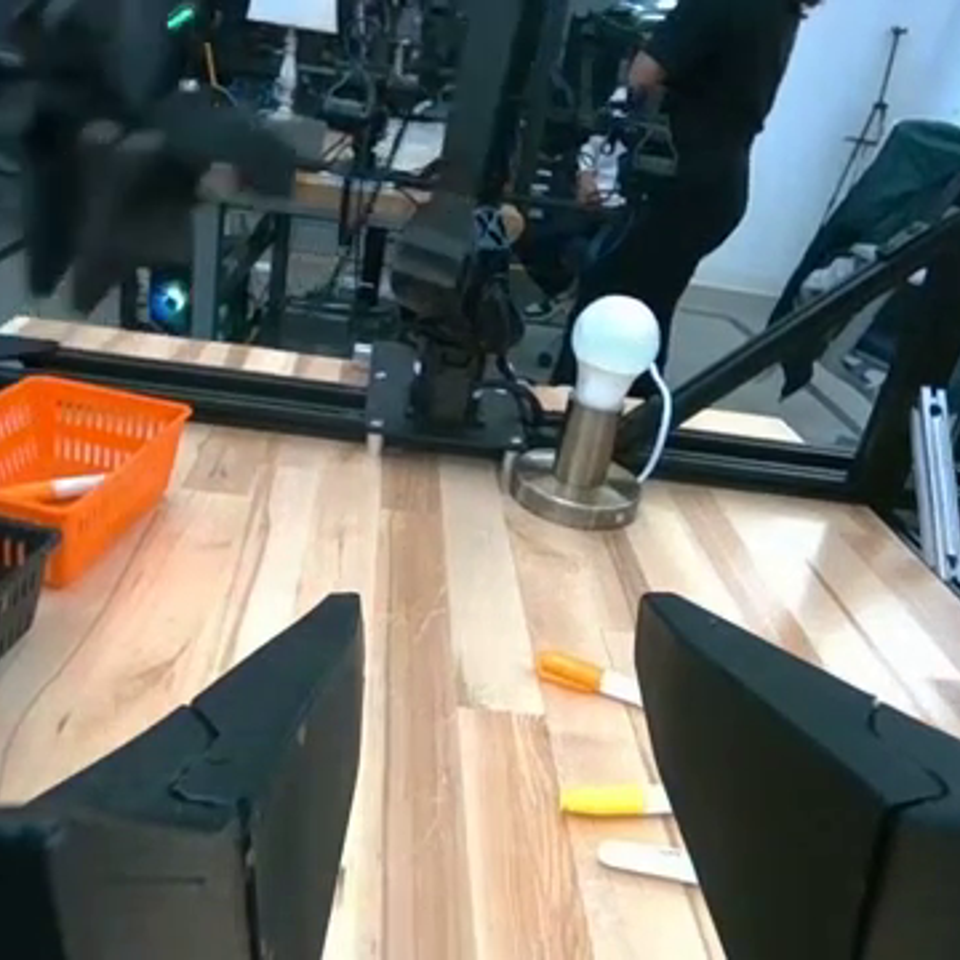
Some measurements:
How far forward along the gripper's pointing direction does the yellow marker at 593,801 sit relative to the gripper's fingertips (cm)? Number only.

20.8

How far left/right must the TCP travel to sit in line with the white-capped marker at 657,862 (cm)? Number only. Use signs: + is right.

8.2

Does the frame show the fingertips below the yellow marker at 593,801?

no

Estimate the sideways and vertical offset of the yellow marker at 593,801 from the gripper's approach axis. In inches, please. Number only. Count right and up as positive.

(2.4, -7.8)

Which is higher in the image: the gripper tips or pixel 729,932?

the gripper tips

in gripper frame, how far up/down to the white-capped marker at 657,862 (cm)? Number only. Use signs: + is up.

-20.7

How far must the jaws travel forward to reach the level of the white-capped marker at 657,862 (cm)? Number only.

18.1

